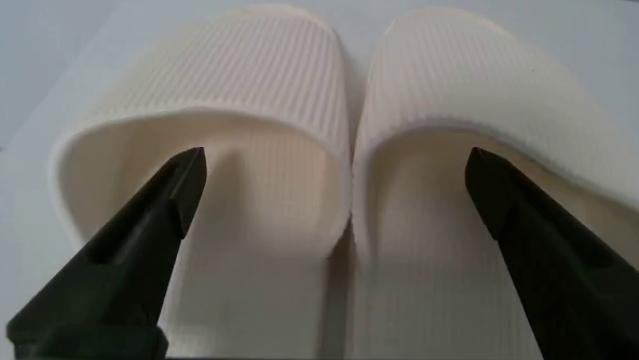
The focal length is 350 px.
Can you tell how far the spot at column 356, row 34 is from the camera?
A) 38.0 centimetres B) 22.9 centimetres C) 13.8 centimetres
B
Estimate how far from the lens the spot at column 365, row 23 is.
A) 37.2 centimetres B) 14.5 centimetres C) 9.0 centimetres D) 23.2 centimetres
D
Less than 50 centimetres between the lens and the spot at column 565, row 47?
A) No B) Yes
B
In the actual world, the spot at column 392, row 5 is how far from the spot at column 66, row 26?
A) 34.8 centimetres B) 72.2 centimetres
A
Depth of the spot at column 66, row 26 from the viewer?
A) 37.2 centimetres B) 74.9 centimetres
A
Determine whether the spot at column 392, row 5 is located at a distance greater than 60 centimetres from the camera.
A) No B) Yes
A
